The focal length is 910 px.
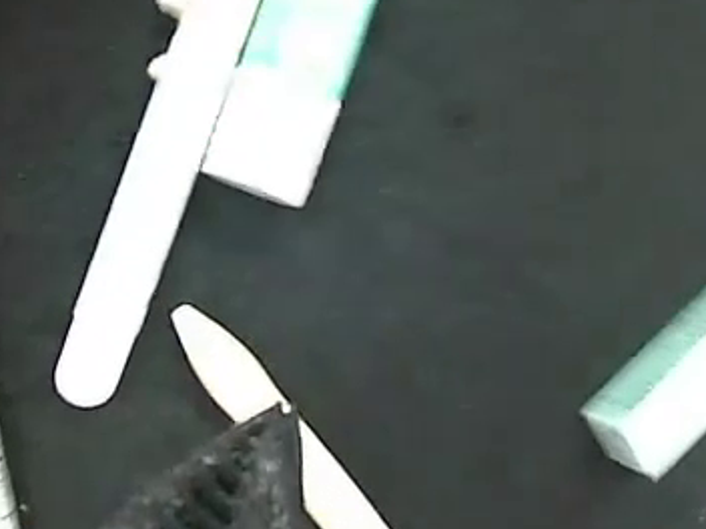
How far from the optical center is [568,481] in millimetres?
225

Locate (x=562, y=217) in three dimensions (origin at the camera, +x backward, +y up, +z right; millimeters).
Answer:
(-218, 11, 50)

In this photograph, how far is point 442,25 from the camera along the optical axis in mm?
202

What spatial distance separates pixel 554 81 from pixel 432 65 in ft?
0.10

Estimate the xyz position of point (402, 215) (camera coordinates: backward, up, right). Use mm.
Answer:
(-203, 11, 11)

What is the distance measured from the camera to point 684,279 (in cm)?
23.2

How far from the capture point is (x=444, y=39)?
0.664 feet

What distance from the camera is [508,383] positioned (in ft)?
0.71

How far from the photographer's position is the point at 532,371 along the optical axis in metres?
0.22

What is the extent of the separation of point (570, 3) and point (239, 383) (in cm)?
11.5

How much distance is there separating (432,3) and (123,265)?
0.09 m

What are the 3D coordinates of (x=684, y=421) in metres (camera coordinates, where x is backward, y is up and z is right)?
(-0.223, -0.039, 0.083)

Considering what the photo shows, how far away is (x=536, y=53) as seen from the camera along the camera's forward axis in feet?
0.69

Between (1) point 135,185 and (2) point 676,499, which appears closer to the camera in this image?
(1) point 135,185

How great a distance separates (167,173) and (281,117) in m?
0.02

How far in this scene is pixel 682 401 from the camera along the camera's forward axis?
0.22 meters

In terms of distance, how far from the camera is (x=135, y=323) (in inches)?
7.01

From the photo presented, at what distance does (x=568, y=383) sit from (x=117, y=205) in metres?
0.12

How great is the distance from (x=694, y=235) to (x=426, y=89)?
83mm
